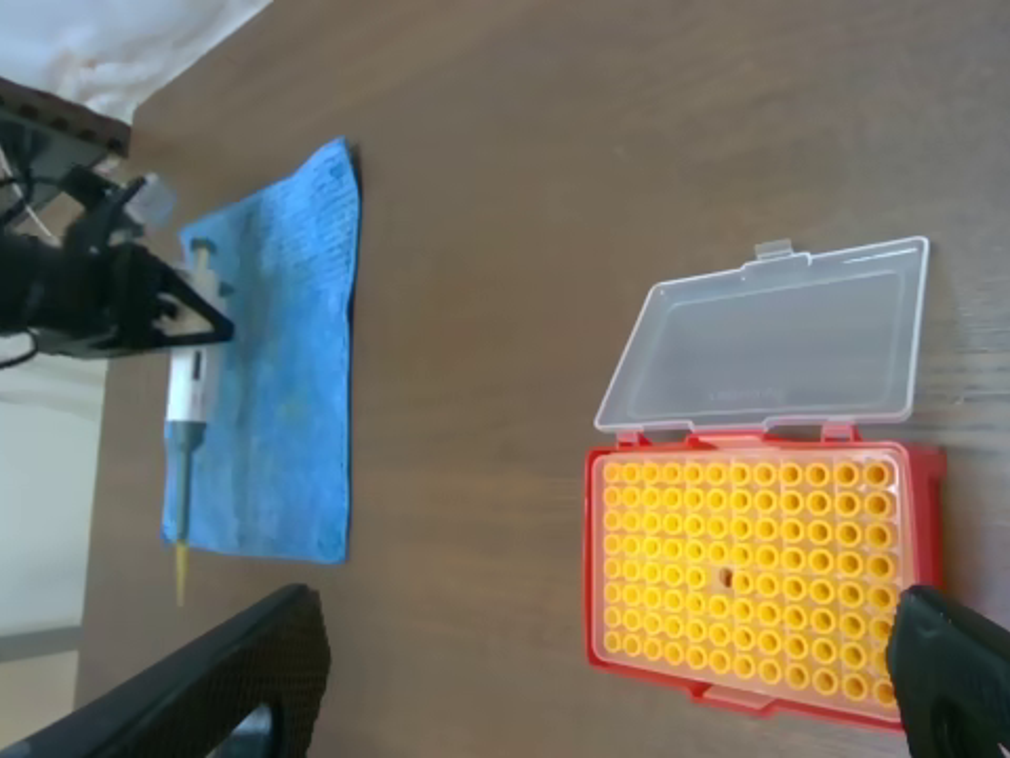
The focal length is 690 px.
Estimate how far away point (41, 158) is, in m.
1.038
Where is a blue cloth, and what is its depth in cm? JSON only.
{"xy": [270, 460], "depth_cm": 53.6}
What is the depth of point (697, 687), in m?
0.240
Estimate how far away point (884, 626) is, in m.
0.205
